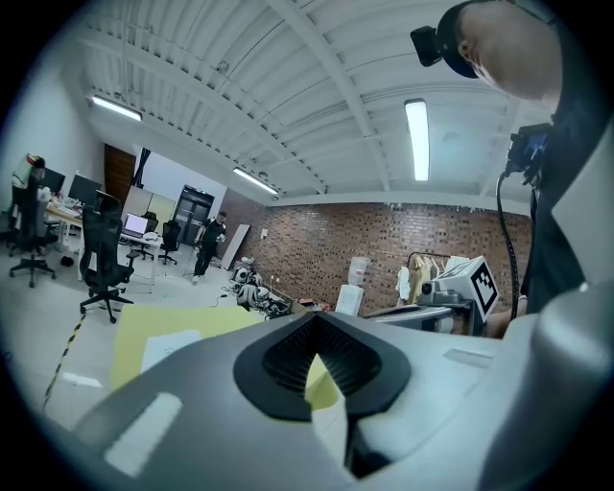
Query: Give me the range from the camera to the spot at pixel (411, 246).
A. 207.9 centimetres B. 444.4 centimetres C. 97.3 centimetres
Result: A
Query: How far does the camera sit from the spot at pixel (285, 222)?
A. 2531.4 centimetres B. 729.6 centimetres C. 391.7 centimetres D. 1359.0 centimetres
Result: C
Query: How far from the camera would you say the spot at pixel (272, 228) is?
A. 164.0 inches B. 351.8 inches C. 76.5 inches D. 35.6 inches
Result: A
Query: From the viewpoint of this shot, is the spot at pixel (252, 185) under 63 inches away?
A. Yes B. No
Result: B
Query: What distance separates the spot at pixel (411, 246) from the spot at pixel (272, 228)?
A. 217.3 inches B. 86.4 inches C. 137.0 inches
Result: C
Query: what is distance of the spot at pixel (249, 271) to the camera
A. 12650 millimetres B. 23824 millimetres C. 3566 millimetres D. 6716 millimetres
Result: C
